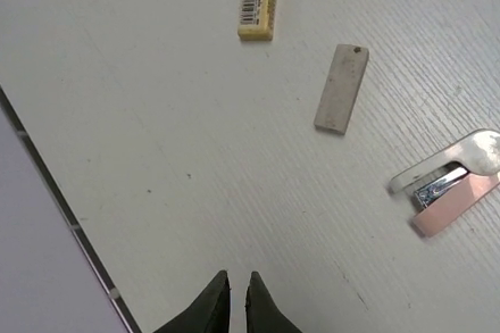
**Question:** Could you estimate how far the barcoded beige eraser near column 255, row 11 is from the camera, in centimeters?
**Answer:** approx. 29.8cm

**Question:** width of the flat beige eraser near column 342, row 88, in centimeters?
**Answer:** approx. 2.2cm

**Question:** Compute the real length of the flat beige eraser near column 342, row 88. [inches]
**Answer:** approx. 2.2in

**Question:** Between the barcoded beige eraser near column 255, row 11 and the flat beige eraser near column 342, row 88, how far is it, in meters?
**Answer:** approx. 0.081m

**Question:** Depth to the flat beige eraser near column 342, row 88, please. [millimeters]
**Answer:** approx. 283mm

